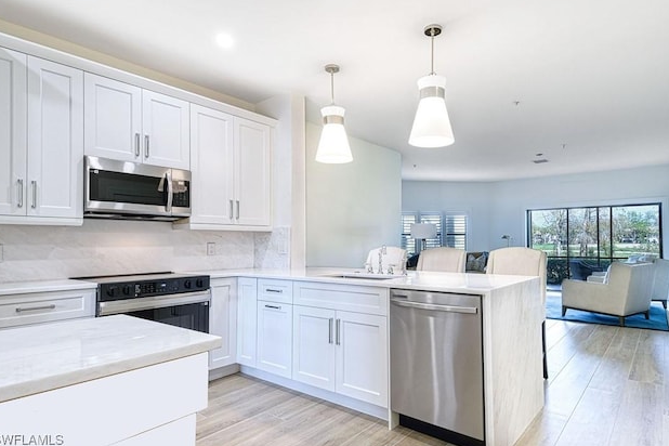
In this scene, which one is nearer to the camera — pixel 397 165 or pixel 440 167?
pixel 397 165

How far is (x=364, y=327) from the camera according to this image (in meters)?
2.64

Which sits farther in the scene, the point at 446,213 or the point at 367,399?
the point at 446,213

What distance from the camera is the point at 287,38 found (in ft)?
9.27

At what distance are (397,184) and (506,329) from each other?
457 cm

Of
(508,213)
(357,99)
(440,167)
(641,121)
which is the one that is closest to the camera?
(357,99)

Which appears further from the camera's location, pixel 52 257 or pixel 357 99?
pixel 357 99

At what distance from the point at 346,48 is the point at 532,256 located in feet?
7.32

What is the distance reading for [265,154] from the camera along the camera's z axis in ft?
13.0

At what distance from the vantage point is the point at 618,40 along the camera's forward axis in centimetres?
286

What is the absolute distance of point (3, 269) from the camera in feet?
8.45

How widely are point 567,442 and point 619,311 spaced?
398cm

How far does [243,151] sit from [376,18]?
69.3 inches

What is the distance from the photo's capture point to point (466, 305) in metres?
2.18

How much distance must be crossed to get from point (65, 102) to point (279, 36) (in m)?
1.49

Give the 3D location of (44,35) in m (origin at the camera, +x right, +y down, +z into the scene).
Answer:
(-2.04, -1.33, 2.80)

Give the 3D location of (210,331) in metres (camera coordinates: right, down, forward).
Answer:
(-1.01, 0.88, 3.23)

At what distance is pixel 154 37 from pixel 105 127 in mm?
723

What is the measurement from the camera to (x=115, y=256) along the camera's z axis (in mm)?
3130

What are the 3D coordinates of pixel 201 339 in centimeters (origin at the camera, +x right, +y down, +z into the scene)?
(-34, 30, 103)

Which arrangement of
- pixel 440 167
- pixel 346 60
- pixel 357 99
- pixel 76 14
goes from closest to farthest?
pixel 76 14, pixel 346 60, pixel 357 99, pixel 440 167

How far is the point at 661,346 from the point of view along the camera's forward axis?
14.4 feet

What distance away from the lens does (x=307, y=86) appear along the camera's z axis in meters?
3.73
